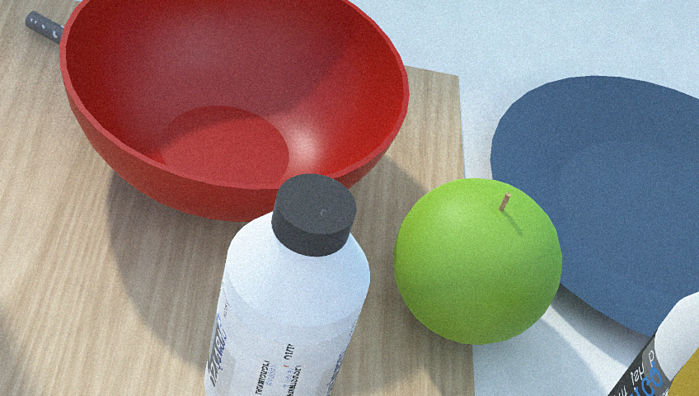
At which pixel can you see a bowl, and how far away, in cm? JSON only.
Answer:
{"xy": [232, 96], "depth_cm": 57.0}

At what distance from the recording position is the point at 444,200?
1.507 ft

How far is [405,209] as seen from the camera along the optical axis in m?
0.55

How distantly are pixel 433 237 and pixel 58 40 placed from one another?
26.3cm

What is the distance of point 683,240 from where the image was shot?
57.4cm

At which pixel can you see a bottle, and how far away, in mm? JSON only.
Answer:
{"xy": [289, 295], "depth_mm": 369}

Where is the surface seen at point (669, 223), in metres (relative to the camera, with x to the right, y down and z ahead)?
(0.188, 0.015, 0.581)

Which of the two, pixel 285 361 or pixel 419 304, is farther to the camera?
pixel 419 304

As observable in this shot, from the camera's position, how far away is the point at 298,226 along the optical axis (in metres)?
0.35

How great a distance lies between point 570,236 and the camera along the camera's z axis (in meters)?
0.55

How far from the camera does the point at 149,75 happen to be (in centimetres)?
55.2

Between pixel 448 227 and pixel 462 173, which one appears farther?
pixel 462 173

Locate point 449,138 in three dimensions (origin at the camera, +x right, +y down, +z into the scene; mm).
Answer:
(60, -36, 594)

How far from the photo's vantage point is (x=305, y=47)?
57.1 cm

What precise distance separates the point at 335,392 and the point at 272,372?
0.07 meters

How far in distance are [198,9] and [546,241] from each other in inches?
9.57

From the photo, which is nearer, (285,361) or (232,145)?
(285,361)

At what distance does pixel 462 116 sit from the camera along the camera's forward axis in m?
0.61

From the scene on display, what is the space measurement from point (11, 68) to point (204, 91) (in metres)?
0.11
